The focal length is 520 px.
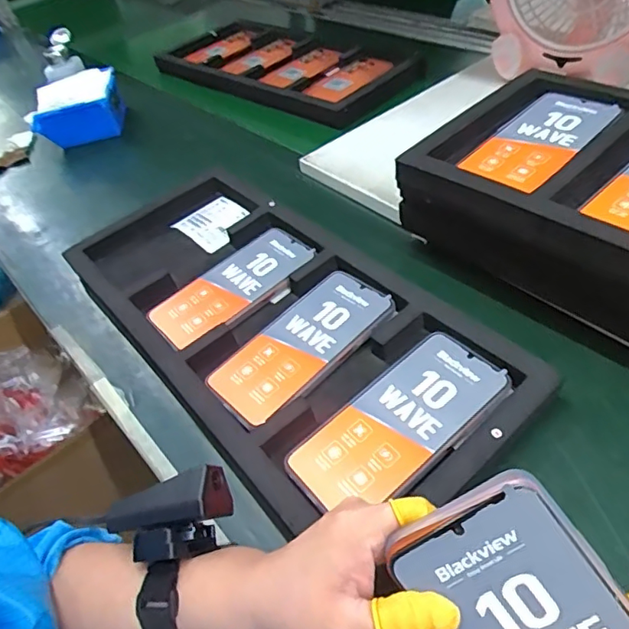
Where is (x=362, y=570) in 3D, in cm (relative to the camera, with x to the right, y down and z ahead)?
(2.3, 12.1, 24.4)

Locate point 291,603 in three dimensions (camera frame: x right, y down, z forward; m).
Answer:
(-0.011, 0.136, 0.244)

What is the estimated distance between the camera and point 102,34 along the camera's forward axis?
1.26 meters

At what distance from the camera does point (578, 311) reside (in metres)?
0.43

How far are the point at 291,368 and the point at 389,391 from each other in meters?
0.09

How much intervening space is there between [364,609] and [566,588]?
0.09m

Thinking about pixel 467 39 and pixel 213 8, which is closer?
pixel 467 39

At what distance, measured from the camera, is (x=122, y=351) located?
1.679 ft

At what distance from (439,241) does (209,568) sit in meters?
0.37

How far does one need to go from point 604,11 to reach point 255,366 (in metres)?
0.70

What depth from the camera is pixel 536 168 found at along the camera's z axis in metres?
0.44

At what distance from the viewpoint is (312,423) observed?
40.5cm

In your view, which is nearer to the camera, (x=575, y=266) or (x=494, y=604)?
(x=494, y=604)

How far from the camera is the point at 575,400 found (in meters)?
0.40

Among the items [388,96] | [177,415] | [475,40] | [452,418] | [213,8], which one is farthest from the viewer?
[213,8]

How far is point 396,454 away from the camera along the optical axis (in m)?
0.37

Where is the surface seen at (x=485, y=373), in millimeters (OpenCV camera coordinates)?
(133, 46, 404)

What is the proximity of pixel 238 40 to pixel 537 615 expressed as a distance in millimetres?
1088

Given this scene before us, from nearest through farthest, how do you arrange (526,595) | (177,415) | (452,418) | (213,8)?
(526,595) → (452,418) → (177,415) → (213,8)

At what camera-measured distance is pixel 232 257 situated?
55.8 centimetres

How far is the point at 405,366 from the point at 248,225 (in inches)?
10.29

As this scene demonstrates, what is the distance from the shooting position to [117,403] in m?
0.47
